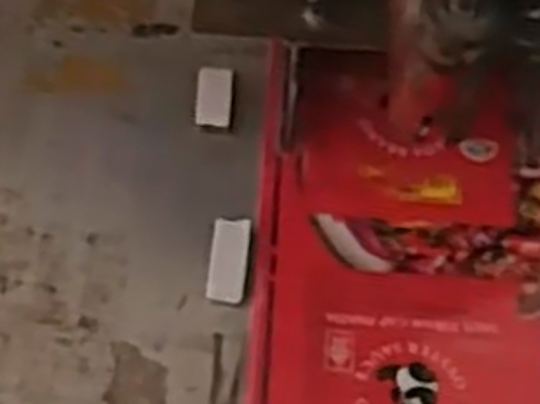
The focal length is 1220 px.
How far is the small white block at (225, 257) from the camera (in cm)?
40.5
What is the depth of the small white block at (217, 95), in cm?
43.8
